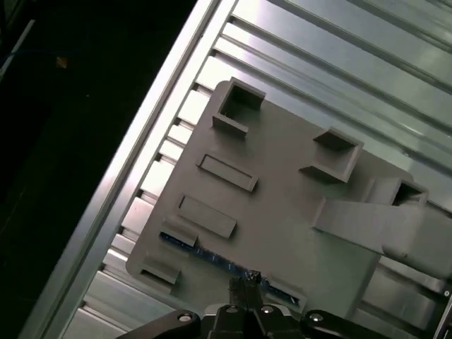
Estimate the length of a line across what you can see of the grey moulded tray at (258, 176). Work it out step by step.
Physical size ≈ 21.6 cm
Opposite edges: (172, 171), (371, 272)
Size in pixels = √((371 − 172)² + (272 − 171)²) = 223 px
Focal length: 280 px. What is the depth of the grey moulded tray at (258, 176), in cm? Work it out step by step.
Distance = focal length × physical size ÷ size in pixels = 280 × 21.6 ÷ 223 = 27.1 cm
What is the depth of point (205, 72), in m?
0.280
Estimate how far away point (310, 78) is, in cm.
28.2
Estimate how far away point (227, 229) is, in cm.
25.5
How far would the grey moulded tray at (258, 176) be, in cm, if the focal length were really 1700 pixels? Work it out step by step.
Distance = focal length × physical size ÷ size in pixels = 1700 × 21.6 ÷ 223 = 164.7 cm
